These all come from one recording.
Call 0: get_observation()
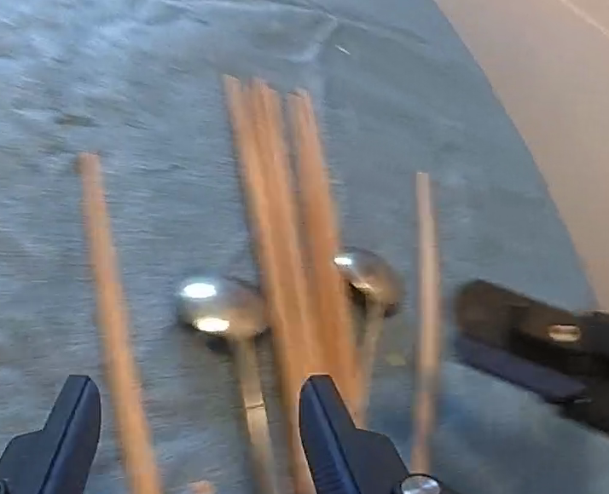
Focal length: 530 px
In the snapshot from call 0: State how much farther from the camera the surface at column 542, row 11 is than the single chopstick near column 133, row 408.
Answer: 360 millimeters
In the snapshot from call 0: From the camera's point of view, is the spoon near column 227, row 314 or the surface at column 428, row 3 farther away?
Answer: the surface at column 428, row 3
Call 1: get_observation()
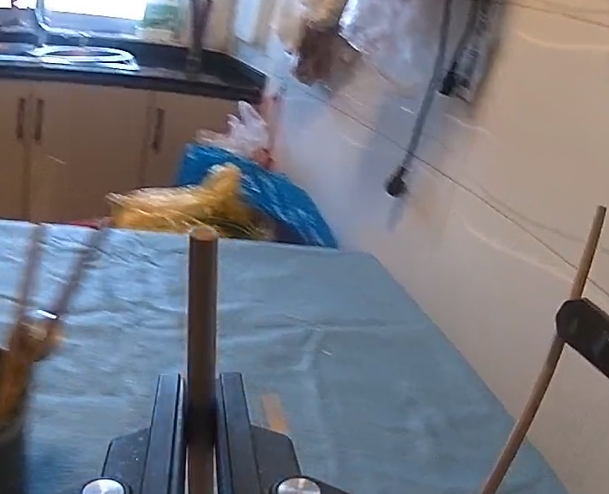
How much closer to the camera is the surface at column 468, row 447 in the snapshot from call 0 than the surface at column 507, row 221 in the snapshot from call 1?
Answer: 478 millimeters
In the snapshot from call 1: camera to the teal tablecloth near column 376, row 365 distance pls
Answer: 573 millimeters
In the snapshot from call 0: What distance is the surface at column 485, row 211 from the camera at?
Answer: 354 millimeters
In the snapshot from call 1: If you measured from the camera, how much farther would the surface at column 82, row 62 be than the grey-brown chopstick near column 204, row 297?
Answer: 1329 millimeters
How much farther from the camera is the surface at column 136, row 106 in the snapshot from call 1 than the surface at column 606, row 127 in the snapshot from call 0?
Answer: 1007 millimeters
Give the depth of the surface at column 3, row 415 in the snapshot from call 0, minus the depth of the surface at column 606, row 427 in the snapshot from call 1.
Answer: -380 millimeters
